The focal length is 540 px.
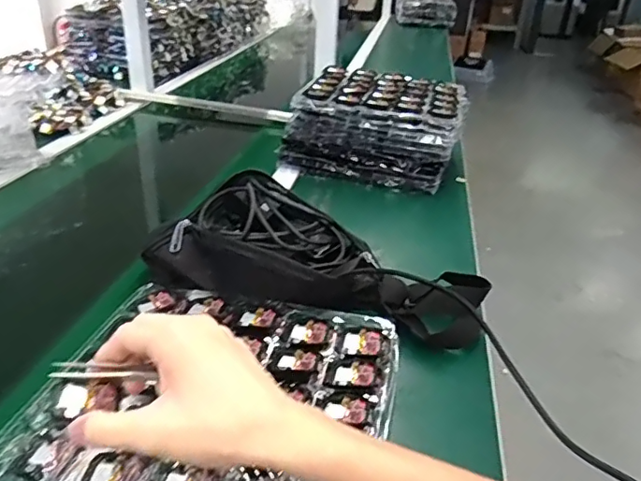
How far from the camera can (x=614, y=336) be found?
1618 mm

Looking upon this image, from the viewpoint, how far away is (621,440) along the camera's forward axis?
1447 millimetres

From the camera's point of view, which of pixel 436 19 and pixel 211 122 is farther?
pixel 436 19

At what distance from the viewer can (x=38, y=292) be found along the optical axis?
2.926ft

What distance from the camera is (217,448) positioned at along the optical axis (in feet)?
1.046

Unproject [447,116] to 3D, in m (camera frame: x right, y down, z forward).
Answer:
(0.207, -0.202, 0.885)

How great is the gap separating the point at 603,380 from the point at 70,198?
1.453 metres

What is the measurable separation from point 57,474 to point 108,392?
0.090 metres

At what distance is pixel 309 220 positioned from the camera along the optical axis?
24.87 inches

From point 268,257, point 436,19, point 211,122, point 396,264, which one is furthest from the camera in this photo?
point 436,19

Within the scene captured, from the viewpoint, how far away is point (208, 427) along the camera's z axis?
324mm

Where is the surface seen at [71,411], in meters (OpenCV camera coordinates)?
(-0.164, 0.113, 0.359)

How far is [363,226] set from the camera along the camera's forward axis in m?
1.001

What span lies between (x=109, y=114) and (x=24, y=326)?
54.6cm

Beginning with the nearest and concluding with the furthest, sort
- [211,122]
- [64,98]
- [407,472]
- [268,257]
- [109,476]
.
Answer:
[407,472] < [109,476] < [268,257] < [64,98] < [211,122]

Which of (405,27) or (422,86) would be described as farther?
(405,27)

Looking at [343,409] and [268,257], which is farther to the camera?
[268,257]

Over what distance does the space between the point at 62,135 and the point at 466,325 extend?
0.884 meters

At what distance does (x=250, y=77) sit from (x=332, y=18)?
3.432ft

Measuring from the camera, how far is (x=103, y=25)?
1.455 meters

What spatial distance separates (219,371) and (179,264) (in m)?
0.299

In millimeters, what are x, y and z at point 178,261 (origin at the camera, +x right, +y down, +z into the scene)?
(-161, 24, 617)

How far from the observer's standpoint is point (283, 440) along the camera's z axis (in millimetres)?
325
